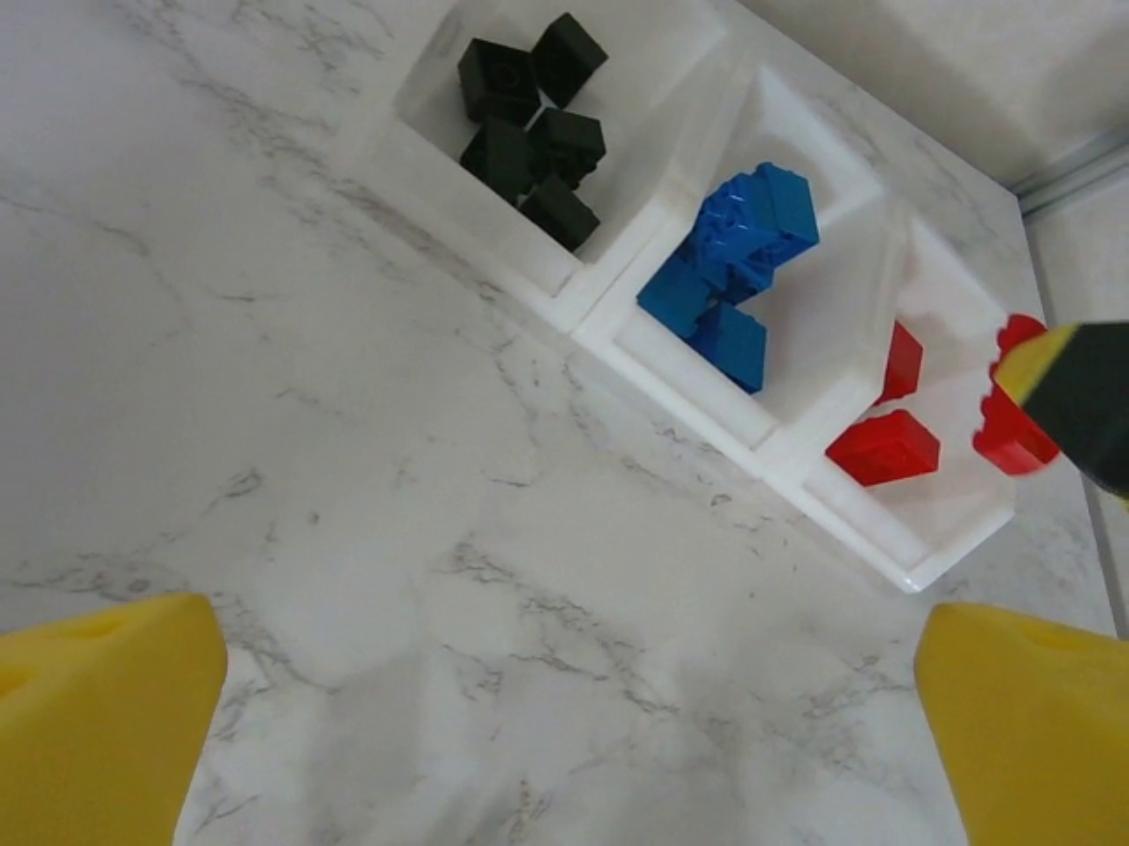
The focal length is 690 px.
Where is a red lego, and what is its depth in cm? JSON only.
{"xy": [891, 448], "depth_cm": 34.9}
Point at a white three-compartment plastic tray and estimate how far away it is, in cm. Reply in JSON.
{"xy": [692, 106], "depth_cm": 32.0}
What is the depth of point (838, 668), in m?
0.365
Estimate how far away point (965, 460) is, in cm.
38.3
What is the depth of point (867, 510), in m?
0.348
